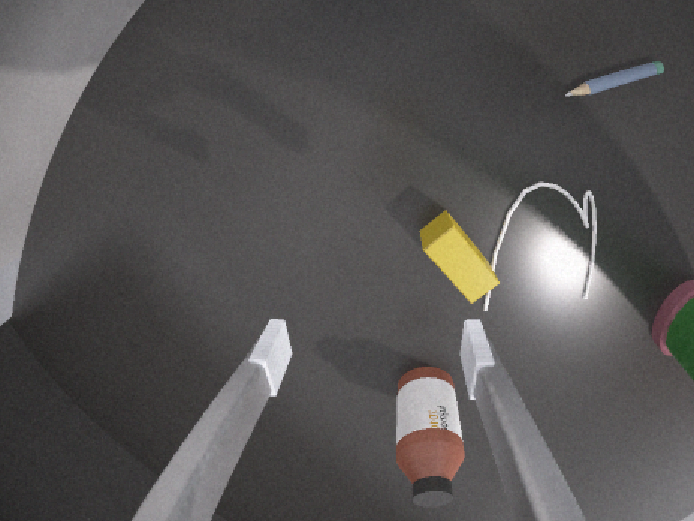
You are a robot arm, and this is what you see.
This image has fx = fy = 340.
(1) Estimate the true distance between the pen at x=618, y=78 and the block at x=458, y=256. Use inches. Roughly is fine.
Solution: ~7 inches
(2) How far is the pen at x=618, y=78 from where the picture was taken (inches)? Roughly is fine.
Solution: ~6 inches
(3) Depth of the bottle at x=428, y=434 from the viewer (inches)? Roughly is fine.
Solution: ~9 inches
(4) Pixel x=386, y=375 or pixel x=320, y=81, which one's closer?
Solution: pixel x=320, y=81
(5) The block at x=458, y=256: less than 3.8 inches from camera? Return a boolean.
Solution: false
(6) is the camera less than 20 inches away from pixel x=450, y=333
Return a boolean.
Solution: true
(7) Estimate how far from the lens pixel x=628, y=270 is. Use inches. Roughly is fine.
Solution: ~9 inches
